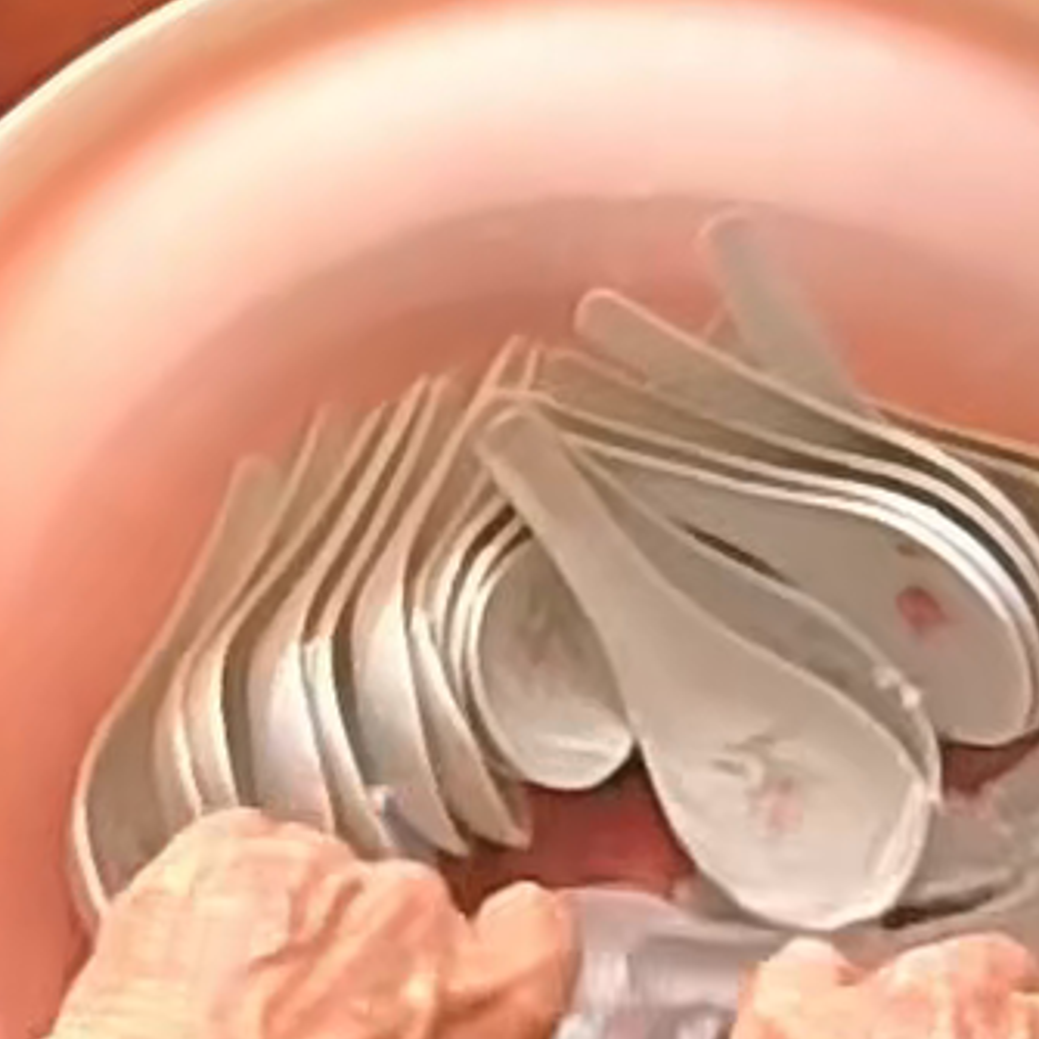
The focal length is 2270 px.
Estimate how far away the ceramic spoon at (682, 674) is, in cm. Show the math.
Edge pixels: (486, 461), (923, 857)
Actual size across the line of sight ~ 12.1 cm
Apparent size = sqrt((923 - 486)**2 + (857 - 461)**2) = 590 px
Distance from the camera = focal length * actual size / apparent size = 2270 * 12.1 / 590 = 46.6 cm
